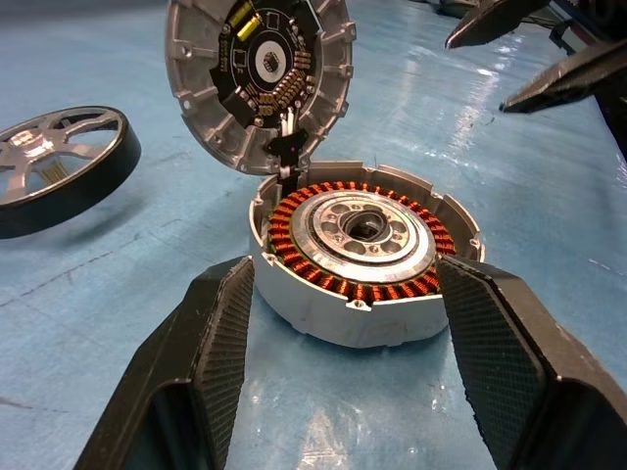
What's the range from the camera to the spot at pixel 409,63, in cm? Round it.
50 centimeters
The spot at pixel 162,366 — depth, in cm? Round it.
7 centimeters
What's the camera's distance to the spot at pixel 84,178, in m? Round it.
0.15 meters
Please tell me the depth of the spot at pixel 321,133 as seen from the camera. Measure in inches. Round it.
7 inches
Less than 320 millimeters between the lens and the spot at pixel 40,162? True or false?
True
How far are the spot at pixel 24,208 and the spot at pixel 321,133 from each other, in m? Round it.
0.13 meters
